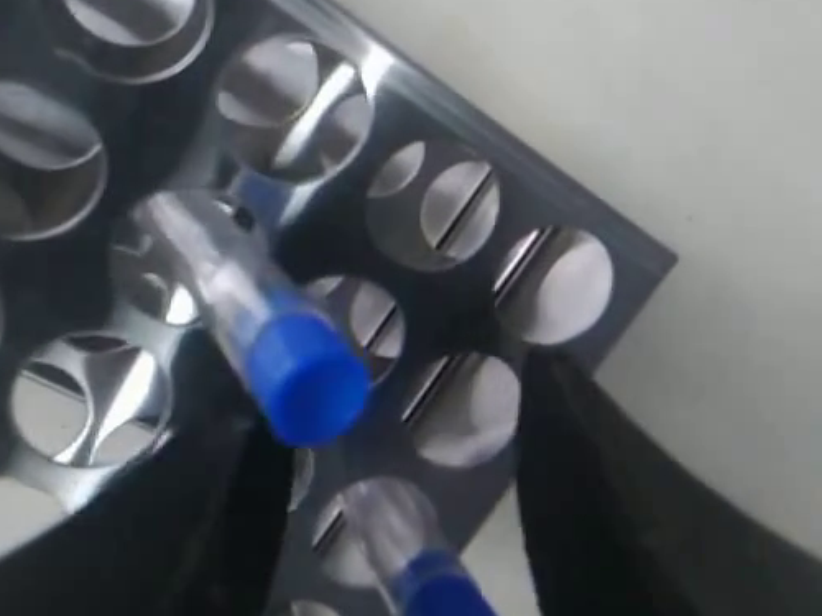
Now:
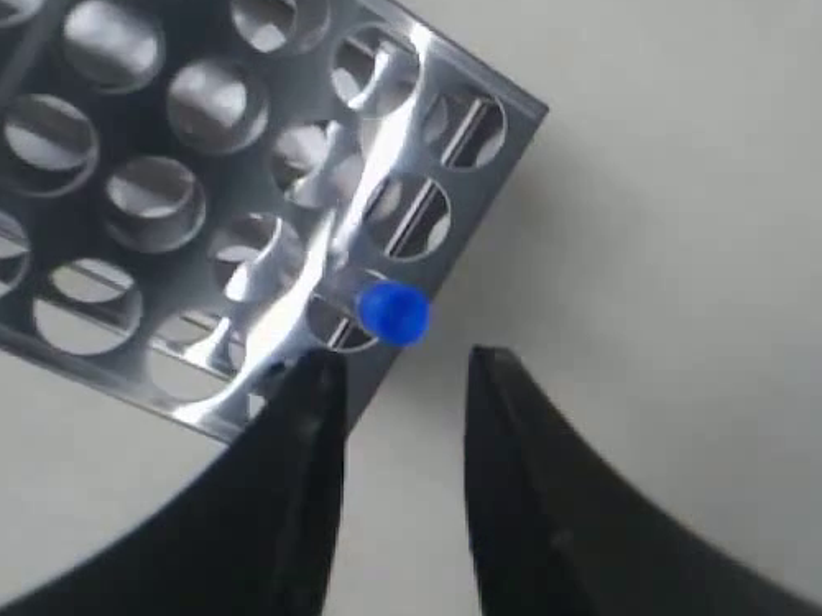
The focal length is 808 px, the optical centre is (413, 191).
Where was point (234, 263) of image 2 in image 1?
hidden
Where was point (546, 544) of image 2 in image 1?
on the gripper
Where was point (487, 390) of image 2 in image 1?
on the gripper
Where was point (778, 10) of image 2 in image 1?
out of view
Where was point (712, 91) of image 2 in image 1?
out of view
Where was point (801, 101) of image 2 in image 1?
out of view
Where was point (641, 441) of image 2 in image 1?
hidden
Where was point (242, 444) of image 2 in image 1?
on the gripper
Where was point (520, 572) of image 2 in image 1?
on the gripper
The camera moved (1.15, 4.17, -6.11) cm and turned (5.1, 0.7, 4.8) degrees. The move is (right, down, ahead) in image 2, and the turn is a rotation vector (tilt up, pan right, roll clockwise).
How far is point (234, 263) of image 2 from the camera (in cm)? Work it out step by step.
Match in image 1: hidden, so can't triangulate
Depth: about 18.7 cm
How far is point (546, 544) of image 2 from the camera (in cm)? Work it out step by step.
Match in image 1: it moves with the camera, so can't triangulate
Depth: about 7.1 cm
